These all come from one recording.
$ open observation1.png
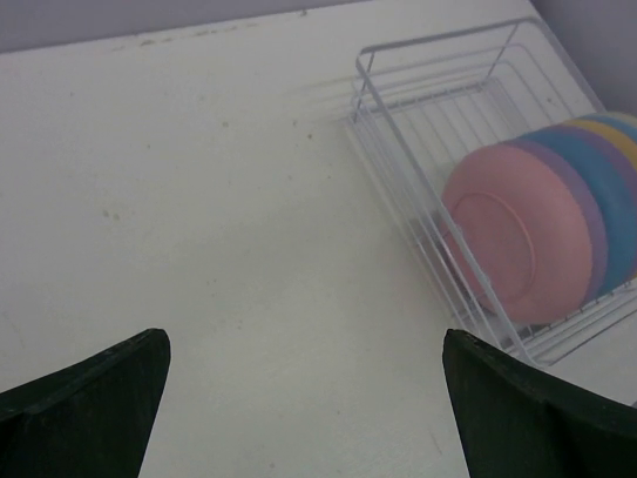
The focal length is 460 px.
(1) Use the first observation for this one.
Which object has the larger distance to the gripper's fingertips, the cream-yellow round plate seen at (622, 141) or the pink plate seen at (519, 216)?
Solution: the cream-yellow round plate
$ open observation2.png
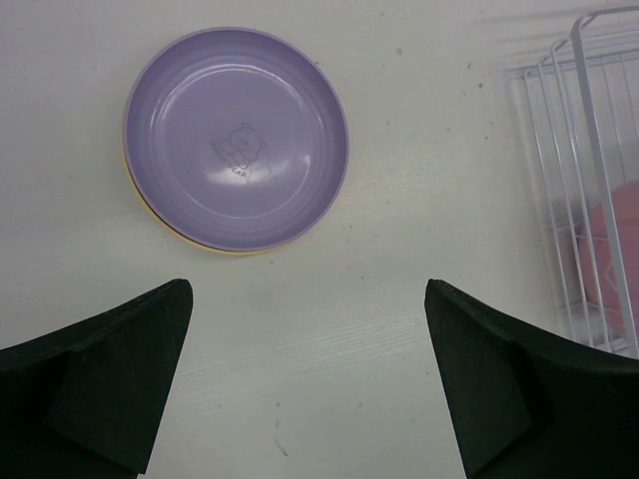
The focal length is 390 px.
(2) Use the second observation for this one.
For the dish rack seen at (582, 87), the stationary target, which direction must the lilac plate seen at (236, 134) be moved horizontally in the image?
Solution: right
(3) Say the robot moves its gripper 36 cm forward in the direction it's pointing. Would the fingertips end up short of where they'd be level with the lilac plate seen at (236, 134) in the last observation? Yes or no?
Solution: no
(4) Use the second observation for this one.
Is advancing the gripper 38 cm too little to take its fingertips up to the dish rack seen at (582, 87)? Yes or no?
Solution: no
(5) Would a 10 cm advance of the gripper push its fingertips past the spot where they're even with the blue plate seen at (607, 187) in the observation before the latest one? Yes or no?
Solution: no
